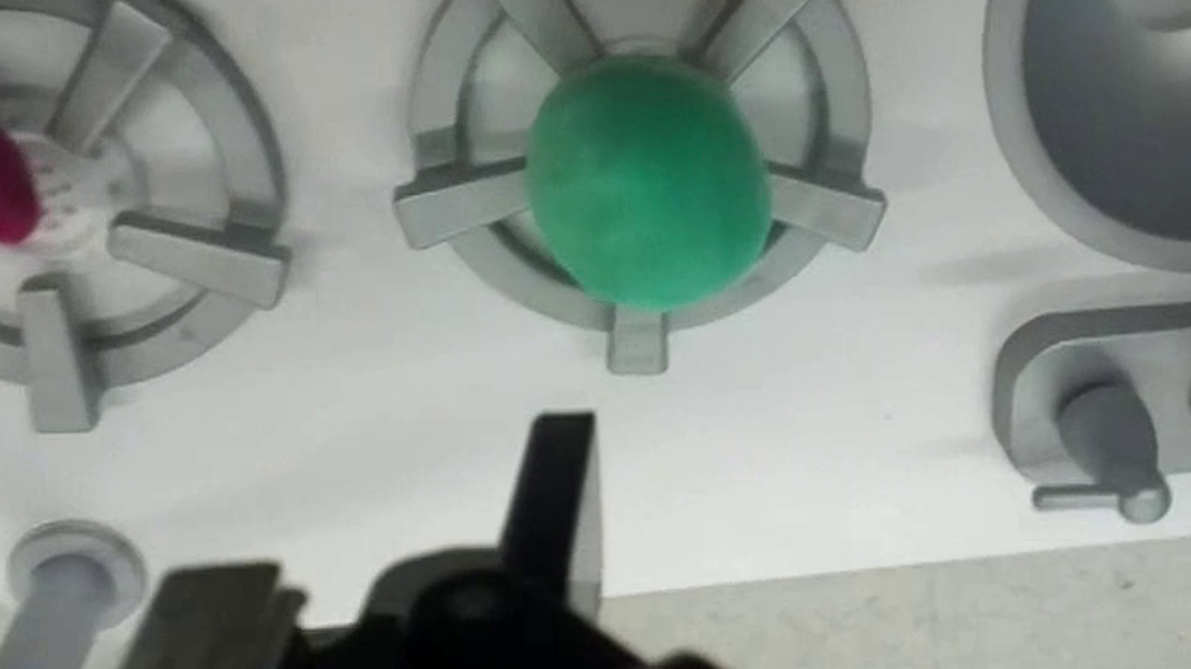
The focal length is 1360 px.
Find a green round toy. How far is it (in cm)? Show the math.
Position in the image: (645, 164)
Opposite edges: (587, 67), (703, 298)
Span in pixels = √((703 - 587)² + (298 - 67)²) = 258 px
True span ≈ 6.0 cm
Depth = focal length · true span / span in pixels = 1360 · 6.0 / 258 = 31.6 cm
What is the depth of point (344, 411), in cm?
42.4
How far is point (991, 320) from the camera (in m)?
0.421
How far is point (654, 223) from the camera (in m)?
0.313
